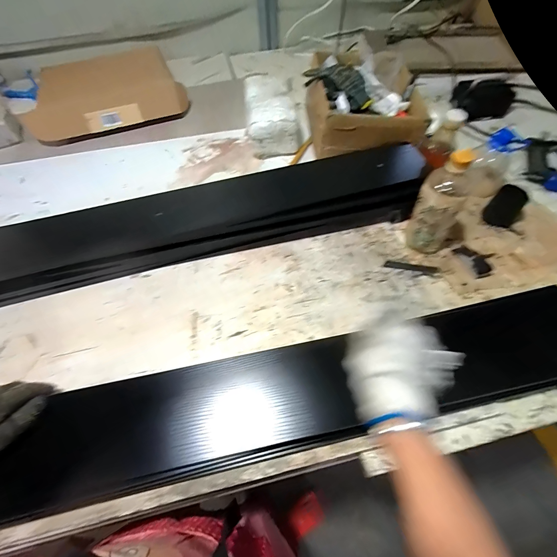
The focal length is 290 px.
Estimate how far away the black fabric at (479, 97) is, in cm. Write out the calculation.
Endpoints: (450, 101), (515, 97)
True size ≈ 18.9 cm
Size in pixels = √((515 - 450)² + (101 - 97)²) = 65 px
Distance from the camera = focal length · true size / size in pixels = 290 · 18.9 / 65 = 84.3 cm
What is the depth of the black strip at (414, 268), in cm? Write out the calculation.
Endpoints: (384, 263), (438, 271)
True size ≈ 10.6 cm
Size in pixels = √((438 - 384)² + (271 - 263)²) = 55 px
Distance from the camera = focal length · true size / size in pixels = 290 · 10.6 / 55 = 55.9 cm
